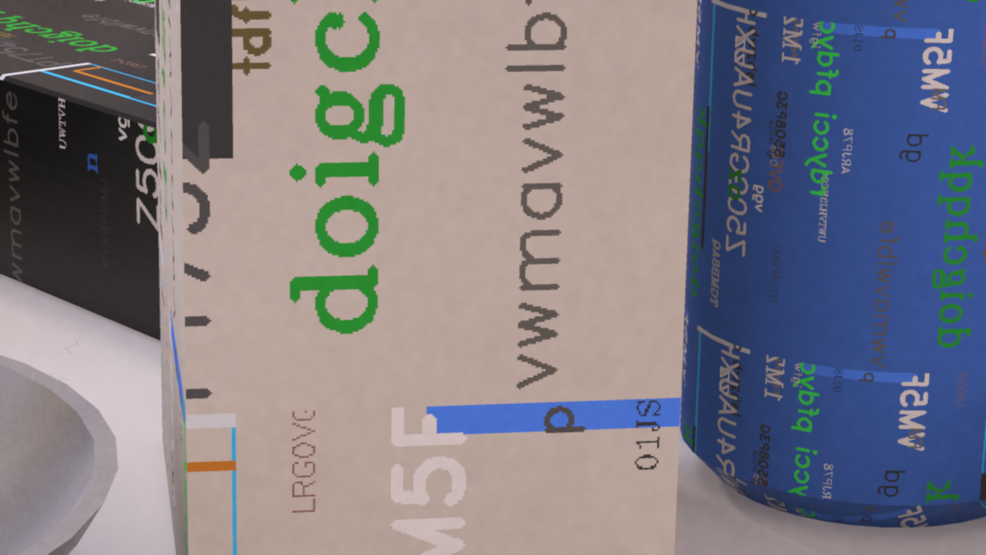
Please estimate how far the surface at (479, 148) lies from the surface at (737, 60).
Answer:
0.073 m
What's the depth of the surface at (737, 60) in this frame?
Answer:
0.388 m
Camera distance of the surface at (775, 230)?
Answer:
0.388 m
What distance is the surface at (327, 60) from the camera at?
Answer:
0.321 m
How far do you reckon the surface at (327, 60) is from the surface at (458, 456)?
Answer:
0.056 m
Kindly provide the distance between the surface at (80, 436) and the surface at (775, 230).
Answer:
0.109 m
